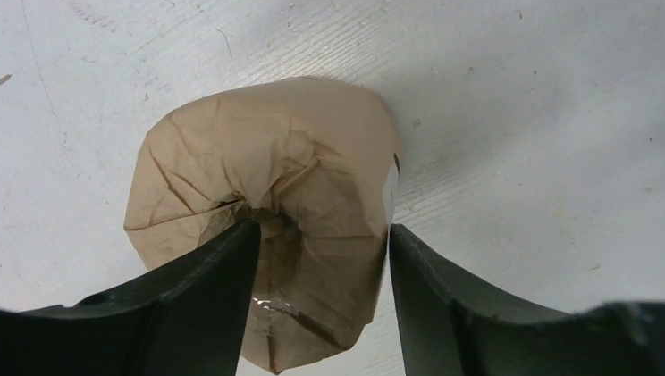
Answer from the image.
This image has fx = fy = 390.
Checking pixel column 441, row 344 against pixel column 477, row 28, the one with less depth is pixel column 441, row 344.
The z-distance from the camera to pixel column 599, row 81 is 21.6 cm.
Of pixel column 448, row 256 and pixel column 345, row 237, the one farther from the camera is pixel column 448, row 256.
Taking depth into account, pixel column 441, row 344 and pixel column 598, row 179 are 21.1 cm apart.
